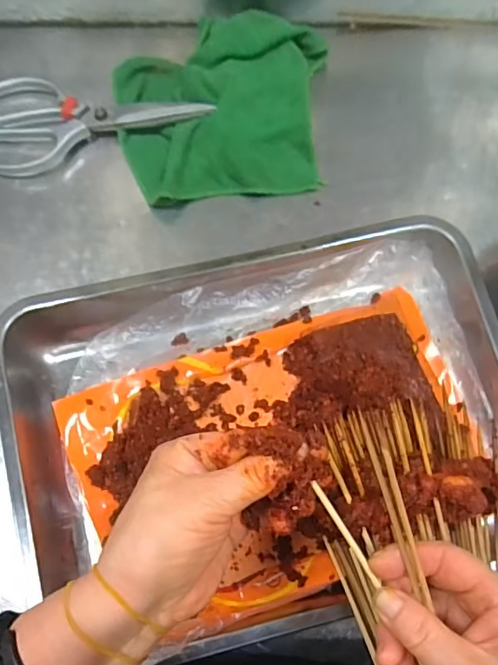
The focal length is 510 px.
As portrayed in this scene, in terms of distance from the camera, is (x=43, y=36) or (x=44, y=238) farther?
(x=43, y=36)

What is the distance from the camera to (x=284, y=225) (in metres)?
0.508

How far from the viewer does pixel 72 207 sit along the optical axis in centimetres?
51.5

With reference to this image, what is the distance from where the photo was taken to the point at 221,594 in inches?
13.74

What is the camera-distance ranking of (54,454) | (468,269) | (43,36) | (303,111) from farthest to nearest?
(43,36), (303,111), (468,269), (54,454)

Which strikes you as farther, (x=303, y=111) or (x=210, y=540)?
(x=303, y=111)

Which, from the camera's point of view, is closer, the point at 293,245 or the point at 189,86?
the point at 293,245

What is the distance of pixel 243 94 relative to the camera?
547mm

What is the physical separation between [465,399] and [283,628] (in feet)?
0.775

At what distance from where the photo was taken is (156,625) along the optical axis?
8.73 inches

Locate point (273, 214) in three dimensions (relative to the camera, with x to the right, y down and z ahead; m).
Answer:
(0.023, -0.098, 0.516)

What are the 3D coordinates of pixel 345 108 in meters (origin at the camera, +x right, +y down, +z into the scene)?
(0.094, -0.201, 0.560)

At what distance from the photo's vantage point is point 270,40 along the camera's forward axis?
0.559 metres

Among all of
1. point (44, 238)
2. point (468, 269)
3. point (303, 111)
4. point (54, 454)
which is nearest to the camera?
point (54, 454)

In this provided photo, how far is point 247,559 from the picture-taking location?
0.372 metres

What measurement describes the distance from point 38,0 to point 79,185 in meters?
0.187

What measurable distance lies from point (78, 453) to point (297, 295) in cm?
21.9

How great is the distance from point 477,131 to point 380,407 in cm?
30.9

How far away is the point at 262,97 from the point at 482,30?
24.2cm

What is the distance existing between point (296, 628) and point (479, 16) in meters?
0.606

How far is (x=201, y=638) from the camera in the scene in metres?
0.309

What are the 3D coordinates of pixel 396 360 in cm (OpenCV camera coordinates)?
(12.1, 2.8, 42.2)

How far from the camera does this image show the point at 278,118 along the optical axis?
54.9 cm
